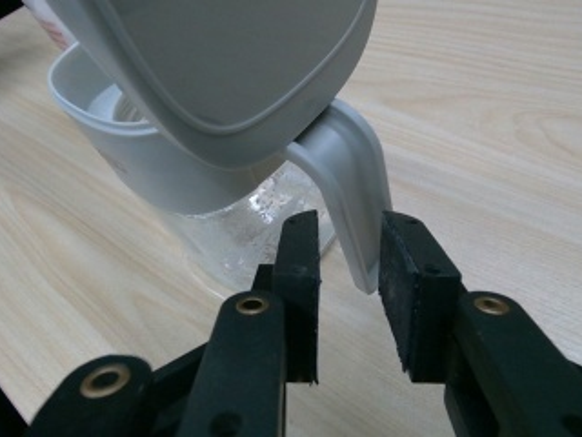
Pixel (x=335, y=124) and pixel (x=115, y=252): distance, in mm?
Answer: 169
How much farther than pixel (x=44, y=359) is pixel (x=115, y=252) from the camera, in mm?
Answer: 30
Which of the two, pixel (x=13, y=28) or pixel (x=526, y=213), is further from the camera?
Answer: pixel (x=13, y=28)
